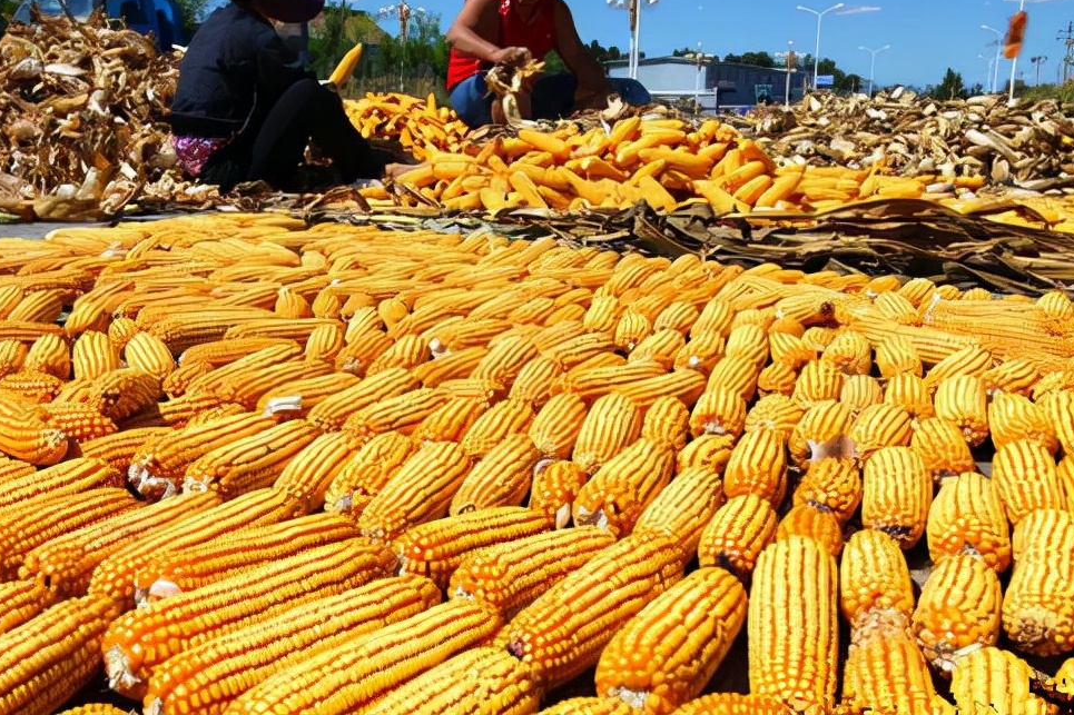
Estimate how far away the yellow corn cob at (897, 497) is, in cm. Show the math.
Edge pixels: (903, 446), (903, 548)
Physical size ≈ 7.7 cm
Apparent size = 548 - 446 = 102 px
Focal length ≈ 960 px
Depth = focal length × physical size / apparent size = 960 × 7.7 / 102 = 72.5 cm
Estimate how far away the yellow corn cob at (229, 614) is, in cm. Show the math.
Edge pixels: (108, 682), (384, 545)
Physical size ≈ 18.2 cm
Apparent size = √((384 - 108)² + (682 - 545)²) = 308 px
Depth = focal length × physical size / apparent size = 960 × 18.2 / 308 = 56.7 cm
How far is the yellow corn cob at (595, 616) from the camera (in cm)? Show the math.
Edge pixels: (520, 660), (677, 539)
Physical size ≈ 11.9 cm
Apparent size = √((677 - 520)² + (660 - 539)²) = 198 px
Depth = focal length × physical size / apparent size = 960 × 11.9 / 198 = 57.7 cm
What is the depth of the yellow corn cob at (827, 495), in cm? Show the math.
Edge pixels: (801, 477), (861, 500)
Physical size ≈ 4.9 cm
Apparent size = √((861 - 801)² + (500 - 477)²) = 64 px
Depth = focal length × physical size / apparent size = 960 × 4.9 / 64 = 73.5 cm
